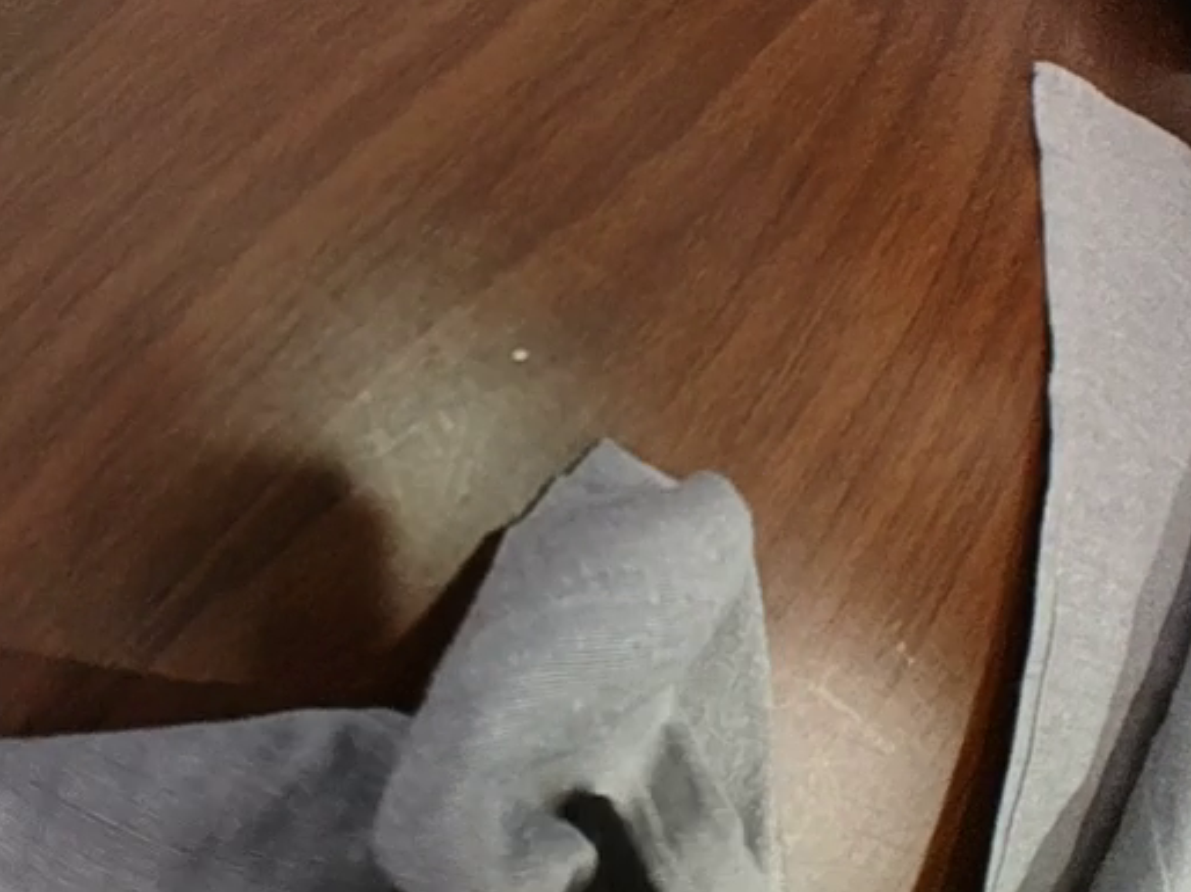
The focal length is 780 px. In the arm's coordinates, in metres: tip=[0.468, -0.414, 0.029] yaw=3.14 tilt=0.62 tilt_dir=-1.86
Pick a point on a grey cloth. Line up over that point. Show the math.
Grey cloth: at (596, 656)
Spot straight below the gripper: (530, 828)
Offset right in the image ≈ 0.005 m
Offset up in the image ≈ 0.025 m
Image right, in the arm's axes = (cos(yaw), sin(yaw)) = (cos(3.14), sin(3.14)) = (-1.000, 0.002)
Image up, in the arm's axes = (-sin(yaw), cos(yaw)) = (-0.002, -1.000)
Move = offset right × image right + offset up × image up = 0.005 × (-1.000, 0.002) + 0.025 × (-0.002, -1.000) = (-0.005, -0.025) m
Target = tip + move = (0.468, -0.414) + (-0.005, -0.025) = (0.463, -0.439) m
Length of the move = √((-0.005)² + (-0.025)²) = 0.025 m
Lined up already (within 0.02 m)? 0.025 ≥ 0.02, so no
